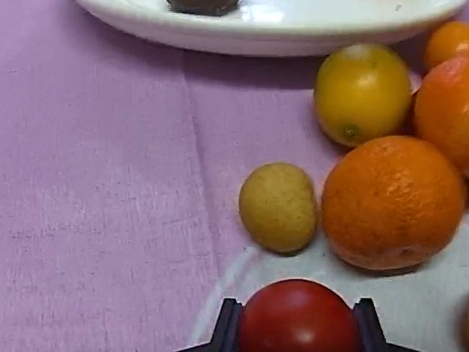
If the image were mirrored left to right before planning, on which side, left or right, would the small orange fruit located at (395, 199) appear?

left

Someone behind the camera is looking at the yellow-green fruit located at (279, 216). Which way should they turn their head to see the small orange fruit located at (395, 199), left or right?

right

